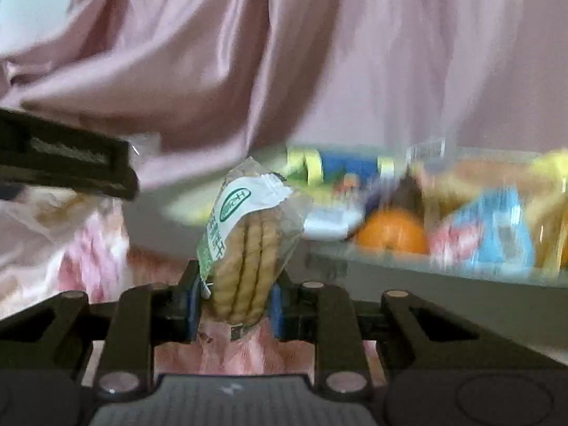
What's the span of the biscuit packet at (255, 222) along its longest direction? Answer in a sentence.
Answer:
The estimate for the length of the biscuit packet at (255, 222) is 0.05 meters.
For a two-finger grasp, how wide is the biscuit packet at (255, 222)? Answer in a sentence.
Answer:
To fit around the biscuit packet at (255, 222), the fingers should spread 0.03 meters.
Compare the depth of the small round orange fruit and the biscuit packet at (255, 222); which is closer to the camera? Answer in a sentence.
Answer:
Depth-wise, of the small round orange fruit and the biscuit packet at (255, 222), the nearer is the biscuit packet.
